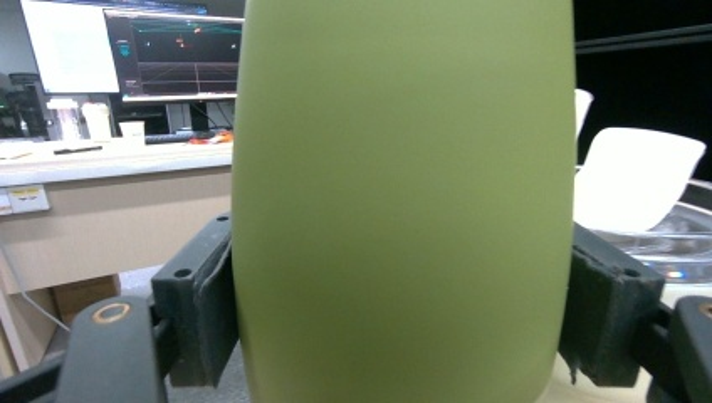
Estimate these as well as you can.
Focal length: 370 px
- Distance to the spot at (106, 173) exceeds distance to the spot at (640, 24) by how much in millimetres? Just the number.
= 216
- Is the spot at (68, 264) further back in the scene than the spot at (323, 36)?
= Yep
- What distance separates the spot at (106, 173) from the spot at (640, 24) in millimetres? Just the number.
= 1590
